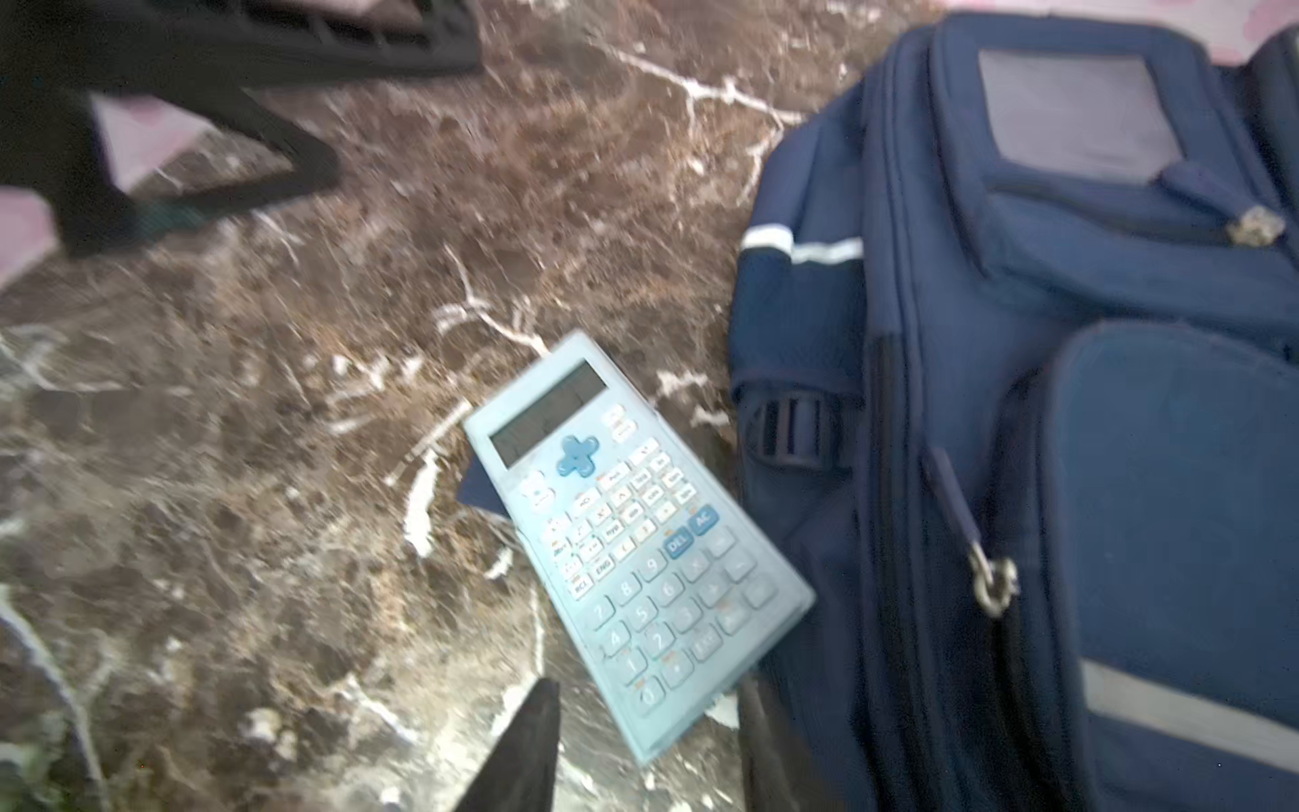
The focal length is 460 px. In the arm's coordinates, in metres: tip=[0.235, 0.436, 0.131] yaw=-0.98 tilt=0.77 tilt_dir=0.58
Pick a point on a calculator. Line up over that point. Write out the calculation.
Calculator: pixel (632, 534)
Going straight down, the gripper lands at: (638, 620)
Error right in the picture ≈ -0.002 m
Error up in the picture ≈ 0.029 m
Picture right, in the arm's axes = (cos(yaw), sin(yaw)) = (cos(-0.98), sin(-0.98)) = (0.557, -0.830)
Picture up, in the arm's axes = (-sin(yaw), cos(yaw)) = (0.830, 0.557)
Move = error right × picture right + error up × picture up = -0.002 × (0.557, -0.830) + 0.029 × (0.830, 0.557) = (0.023, 0.018) m
Target = tip + move = (0.235, 0.436) + (0.023, 0.018) = (0.258, 0.454) m
Length of the move = √(0.023² + 0.018²) = 0.029 m
Already lined up (within 0.02 m)? 0.029 ≥ 0.02, so no
